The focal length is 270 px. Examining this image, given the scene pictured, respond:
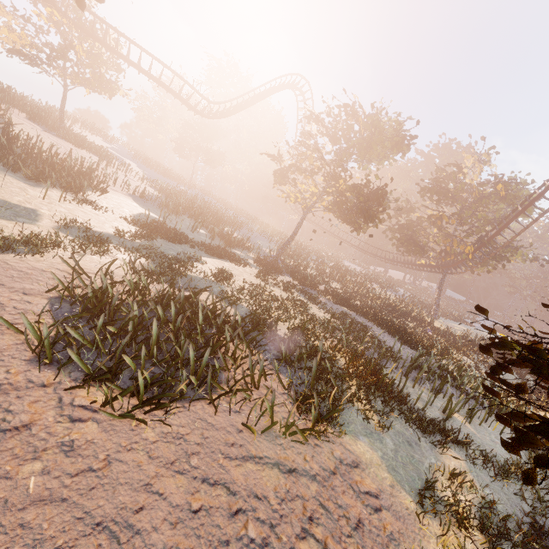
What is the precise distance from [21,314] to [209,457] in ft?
12.5

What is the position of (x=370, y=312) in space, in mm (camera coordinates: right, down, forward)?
(6887, 2749, 19766)

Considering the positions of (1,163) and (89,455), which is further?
(1,163)

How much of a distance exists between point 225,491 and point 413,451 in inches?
205

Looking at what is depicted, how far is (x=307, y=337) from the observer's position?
1074 cm

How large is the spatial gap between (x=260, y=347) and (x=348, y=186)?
17776 millimetres

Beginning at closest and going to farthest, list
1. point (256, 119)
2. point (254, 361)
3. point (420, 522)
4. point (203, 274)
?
point (420, 522) → point (254, 361) → point (203, 274) → point (256, 119)

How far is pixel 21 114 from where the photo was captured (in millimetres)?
23781

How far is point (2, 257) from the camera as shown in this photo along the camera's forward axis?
704 cm

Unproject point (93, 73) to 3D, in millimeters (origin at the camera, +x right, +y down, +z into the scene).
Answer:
(-15099, -16820, 22953)

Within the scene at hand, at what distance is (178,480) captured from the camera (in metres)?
3.66

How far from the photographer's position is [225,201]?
157 feet

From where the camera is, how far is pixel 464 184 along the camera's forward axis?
30.5 m

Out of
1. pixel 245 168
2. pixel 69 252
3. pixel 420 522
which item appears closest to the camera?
pixel 420 522

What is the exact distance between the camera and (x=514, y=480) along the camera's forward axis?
7145 millimetres

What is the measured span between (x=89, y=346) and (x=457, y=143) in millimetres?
89209

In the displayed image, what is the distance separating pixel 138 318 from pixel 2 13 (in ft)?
98.1

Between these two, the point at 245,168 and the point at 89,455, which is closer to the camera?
the point at 89,455

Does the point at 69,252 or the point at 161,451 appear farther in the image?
the point at 69,252

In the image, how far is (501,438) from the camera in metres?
2.79

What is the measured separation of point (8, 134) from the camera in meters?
16.4

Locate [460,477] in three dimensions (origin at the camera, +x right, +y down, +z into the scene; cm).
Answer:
(433, 473, 640)

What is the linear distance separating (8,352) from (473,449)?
1101 centimetres
